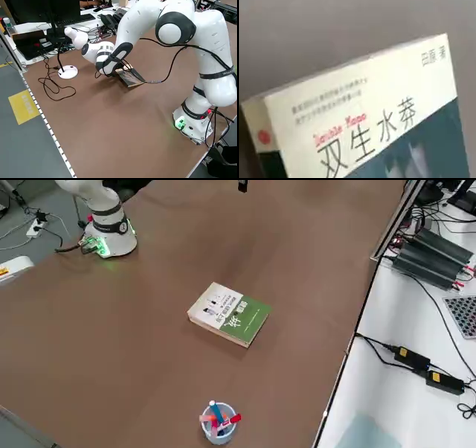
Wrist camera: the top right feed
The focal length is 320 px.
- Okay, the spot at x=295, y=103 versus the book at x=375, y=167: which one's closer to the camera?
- the spot at x=295, y=103
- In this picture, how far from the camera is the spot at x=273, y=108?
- ~12.3 cm
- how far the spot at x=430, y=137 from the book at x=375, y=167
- ~6.1 cm
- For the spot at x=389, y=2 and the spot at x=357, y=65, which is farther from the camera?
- the spot at x=389, y=2
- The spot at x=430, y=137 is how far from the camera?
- ~21.6 cm
